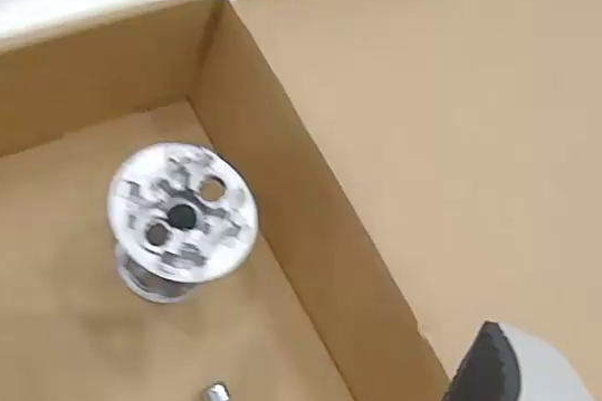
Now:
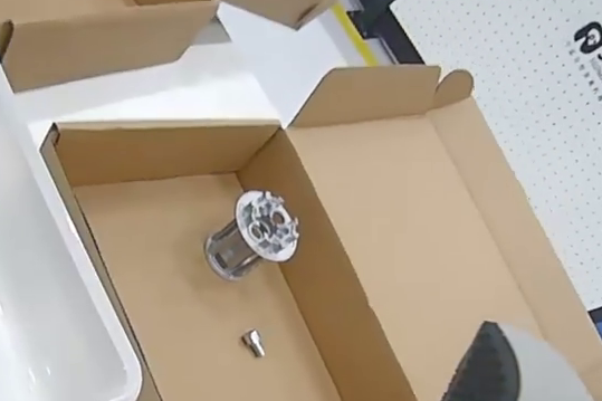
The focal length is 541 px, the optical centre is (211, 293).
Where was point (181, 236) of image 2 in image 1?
[66, 244]
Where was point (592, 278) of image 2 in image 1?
out of view
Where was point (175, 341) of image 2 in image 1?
out of view
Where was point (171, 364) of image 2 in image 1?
out of view
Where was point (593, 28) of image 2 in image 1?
out of view
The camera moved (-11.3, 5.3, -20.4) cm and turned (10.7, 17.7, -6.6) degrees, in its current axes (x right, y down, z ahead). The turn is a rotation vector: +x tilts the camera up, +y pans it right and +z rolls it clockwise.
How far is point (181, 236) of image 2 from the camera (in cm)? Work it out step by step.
Same point in image 1: (66, 244)
Lens distortion: small
Corrected for the turn = (66, 244) rotated by (-10.7, -17.7, 6.6) degrees = (-134, 317)
Disparity in x = -134 - 181 = -315 px
Pixels from centre = -134 - 211 = -345 px
Depth = (focal length × move right - pixels from centre × move ahead) / disparity = (541 × (-11.3) - (-345) × (-20.4)) / (-315) = (-6113.3 - 7038) / (-315) = -13151.3 / (-315) = 41.8 cm
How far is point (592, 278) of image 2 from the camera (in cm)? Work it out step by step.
Same point in image 1: out of view, so can't triangulate
Depth by eye ≈ 186.1 cm
